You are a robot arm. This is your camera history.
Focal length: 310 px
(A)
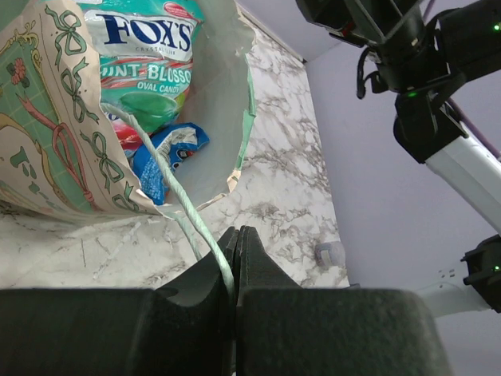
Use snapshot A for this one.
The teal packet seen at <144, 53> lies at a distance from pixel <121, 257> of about 25.9 cm.
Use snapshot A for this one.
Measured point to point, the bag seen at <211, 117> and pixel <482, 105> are 76.7 cm apart.
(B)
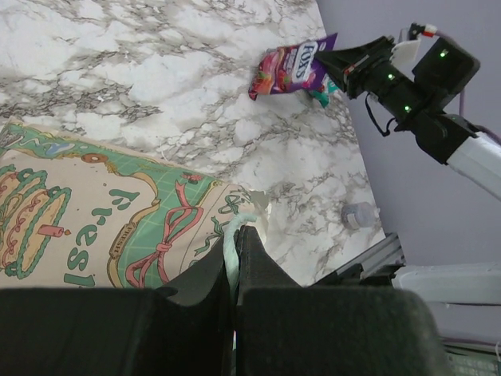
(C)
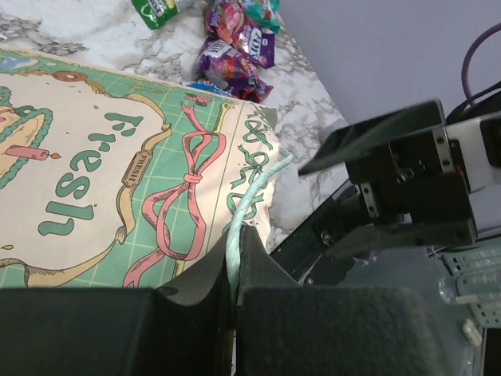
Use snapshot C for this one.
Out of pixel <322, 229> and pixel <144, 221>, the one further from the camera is pixel <322, 229>.
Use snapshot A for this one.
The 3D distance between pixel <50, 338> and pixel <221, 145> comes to 23.2 cm.
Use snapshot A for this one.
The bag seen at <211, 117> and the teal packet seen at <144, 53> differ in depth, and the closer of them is the teal packet.
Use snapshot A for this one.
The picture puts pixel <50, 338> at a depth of 3.0 cm.
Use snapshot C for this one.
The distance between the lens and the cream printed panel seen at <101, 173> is 16.7 cm.
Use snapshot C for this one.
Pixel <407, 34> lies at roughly 69.2 cm from the camera.
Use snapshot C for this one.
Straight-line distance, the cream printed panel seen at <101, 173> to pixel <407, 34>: 75.9 cm.
